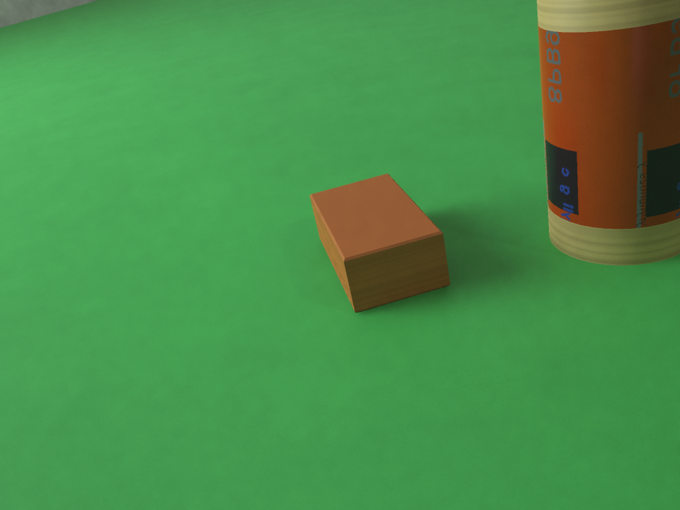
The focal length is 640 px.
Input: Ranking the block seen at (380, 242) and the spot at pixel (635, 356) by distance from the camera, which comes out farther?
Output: The block seen at (380, 242)
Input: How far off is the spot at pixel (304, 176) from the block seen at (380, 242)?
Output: 15.7 centimetres
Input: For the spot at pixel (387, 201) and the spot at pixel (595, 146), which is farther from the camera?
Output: The spot at pixel (387, 201)
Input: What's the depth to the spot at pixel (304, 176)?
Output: 38.2 centimetres
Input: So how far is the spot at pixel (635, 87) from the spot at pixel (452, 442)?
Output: 12.4 centimetres
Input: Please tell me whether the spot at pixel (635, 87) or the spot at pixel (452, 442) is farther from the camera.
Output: The spot at pixel (635, 87)
